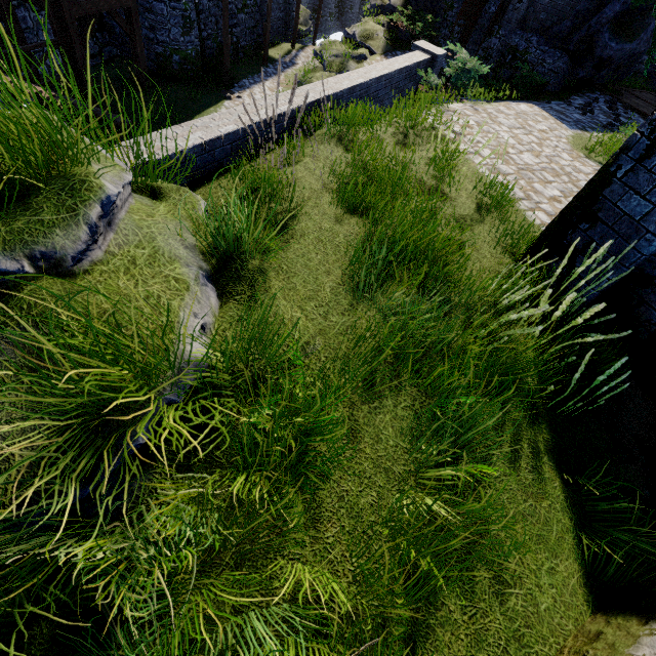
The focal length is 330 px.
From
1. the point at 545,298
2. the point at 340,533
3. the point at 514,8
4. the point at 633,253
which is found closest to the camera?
the point at 340,533

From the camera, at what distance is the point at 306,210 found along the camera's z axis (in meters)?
4.16

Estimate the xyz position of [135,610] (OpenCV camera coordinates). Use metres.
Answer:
(-1.01, 1.48, 1.72)

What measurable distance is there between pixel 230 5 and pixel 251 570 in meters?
23.5

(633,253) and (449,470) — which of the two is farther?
(633,253)

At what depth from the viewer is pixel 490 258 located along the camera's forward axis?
4434 mm

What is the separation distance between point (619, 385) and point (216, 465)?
4.07 metres

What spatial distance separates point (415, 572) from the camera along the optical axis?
213 centimetres

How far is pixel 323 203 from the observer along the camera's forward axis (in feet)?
14.3

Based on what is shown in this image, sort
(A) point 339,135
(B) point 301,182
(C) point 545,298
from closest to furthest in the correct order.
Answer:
(C) point 545,298 → (B) point 301,182 → (A) point 339,135

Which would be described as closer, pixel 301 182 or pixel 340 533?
pixel 340 533

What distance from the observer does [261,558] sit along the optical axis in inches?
78.2

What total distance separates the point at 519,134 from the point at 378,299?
749cm

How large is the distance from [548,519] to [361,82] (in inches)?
349

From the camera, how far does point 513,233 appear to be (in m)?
4.42

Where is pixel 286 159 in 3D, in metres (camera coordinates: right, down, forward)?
(-0.62, -2.50, 4.86)

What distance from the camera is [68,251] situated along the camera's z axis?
2.09m

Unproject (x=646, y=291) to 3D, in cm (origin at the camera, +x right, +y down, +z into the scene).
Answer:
(344, -39, 355)

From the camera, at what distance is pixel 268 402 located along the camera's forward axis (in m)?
2.55

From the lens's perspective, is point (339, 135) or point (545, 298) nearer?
point (545, 298)

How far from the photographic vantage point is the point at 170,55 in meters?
14.5

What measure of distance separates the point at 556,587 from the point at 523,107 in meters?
11.8

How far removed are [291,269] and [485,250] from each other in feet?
9.23
